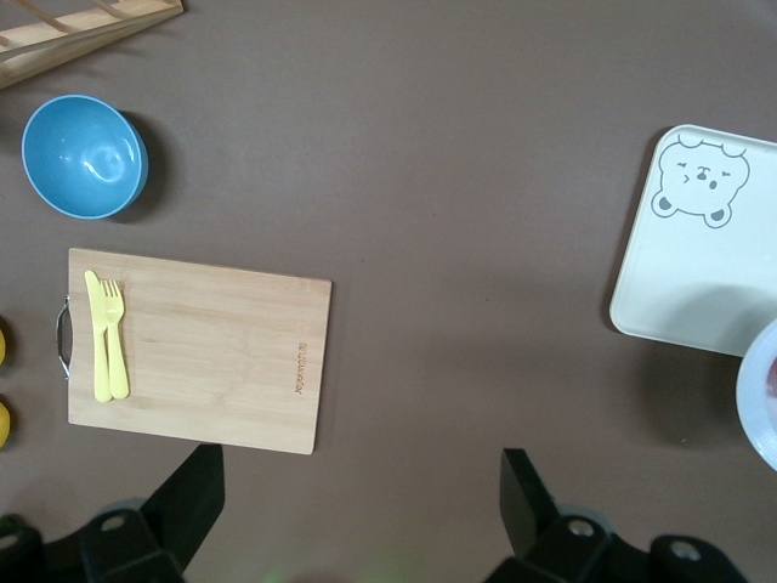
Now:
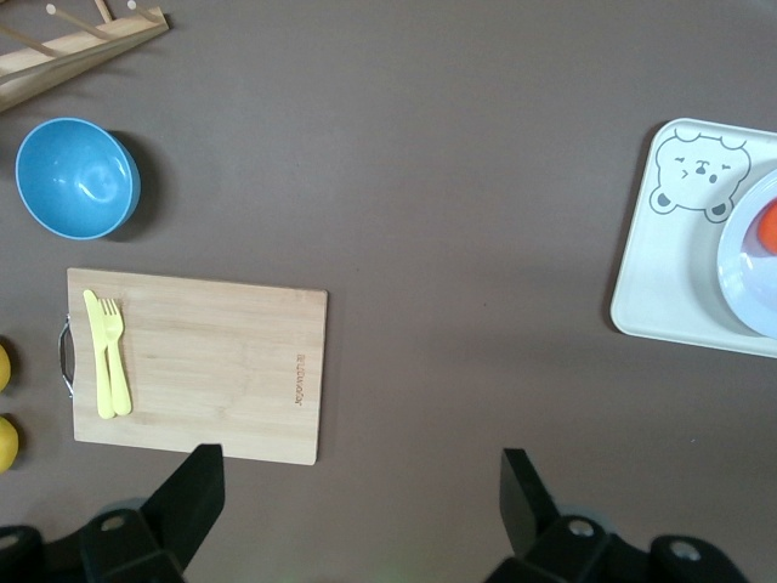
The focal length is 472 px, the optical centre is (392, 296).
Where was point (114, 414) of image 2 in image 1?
[111, 398]
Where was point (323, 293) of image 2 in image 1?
[328, 282]
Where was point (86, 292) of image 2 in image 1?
[88, 272]
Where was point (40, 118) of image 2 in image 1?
[49, 94]
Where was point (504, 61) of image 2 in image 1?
[516, 60]
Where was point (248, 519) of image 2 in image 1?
[242, 507]
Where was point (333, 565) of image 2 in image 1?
[325, 556]
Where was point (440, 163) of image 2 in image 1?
[449, 158]
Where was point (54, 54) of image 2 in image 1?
[66, 29]
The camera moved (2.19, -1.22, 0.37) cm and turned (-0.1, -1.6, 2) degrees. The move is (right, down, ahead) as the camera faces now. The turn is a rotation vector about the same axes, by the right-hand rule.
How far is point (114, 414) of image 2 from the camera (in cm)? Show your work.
Match in image 1: (111, 398)
Lens distortion: small
Without the rotation = (111, 398) rotated by (0.1, 1.6, -2) degrees = (132, 405)
Shift in x = 132 - 114 = 18 px
Pixels from centre = 132 - 392 = -260 px
Depth = (focal length * move right - pixels from centre * move ahead) / shift = (472 * 2.19 - (-260) * 0.37) / 18 = (1033.68 - (-96.2)) / 18 = 1129.88 / 18 = 62.8 cm
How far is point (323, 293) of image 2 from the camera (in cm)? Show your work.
Match in image 1: (328, 282)
Lens distortion: small
Without the rotation = (328, 282) rotated by (0.1, 1.6, -2) degrees = (341, 283)
Shift in x = 341 - 323 = 18 px
Pixels from centre = 341 - 392 = -51 px
Depth = (focal length * move right - pixels from centre * move ahead) / shift = (472 * 2.19 - (-51) * 0.37) / 18 = (1033.68 - (-18.87)) / 18 = 1052.55 / 18 = 58.5 cm
